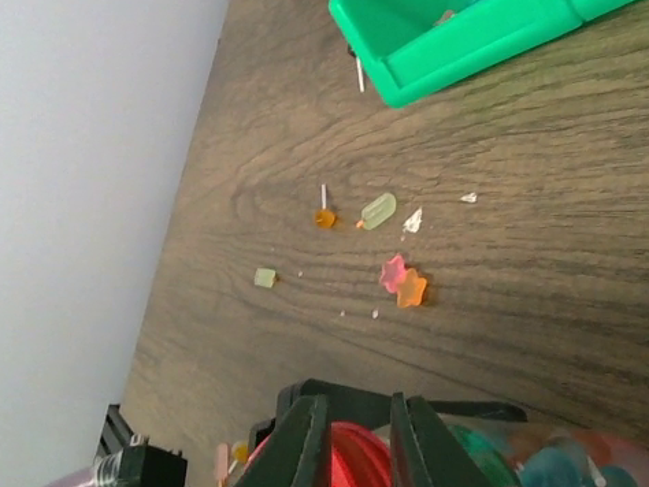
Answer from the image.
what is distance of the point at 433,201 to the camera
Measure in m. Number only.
0.301
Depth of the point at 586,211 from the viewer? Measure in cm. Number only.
21.8
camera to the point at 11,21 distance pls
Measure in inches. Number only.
26.7
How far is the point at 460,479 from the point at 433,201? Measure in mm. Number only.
248
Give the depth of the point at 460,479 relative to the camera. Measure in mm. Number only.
64
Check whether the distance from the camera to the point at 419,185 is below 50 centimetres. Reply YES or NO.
YES
